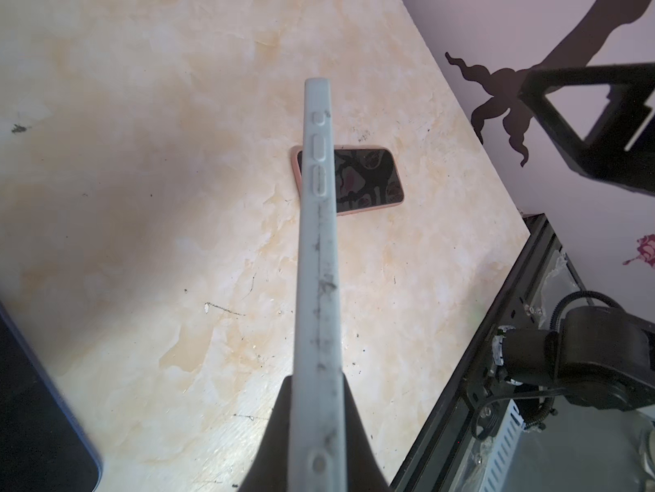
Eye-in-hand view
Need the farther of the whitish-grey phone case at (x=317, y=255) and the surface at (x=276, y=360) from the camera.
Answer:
surface at (x=276, y=360)
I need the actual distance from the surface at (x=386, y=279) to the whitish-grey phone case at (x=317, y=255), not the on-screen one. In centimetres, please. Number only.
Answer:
27.0
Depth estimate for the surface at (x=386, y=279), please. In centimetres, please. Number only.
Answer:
33.0
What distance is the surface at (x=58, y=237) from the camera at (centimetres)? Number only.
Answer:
18.1
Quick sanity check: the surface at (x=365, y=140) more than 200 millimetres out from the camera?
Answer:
yes
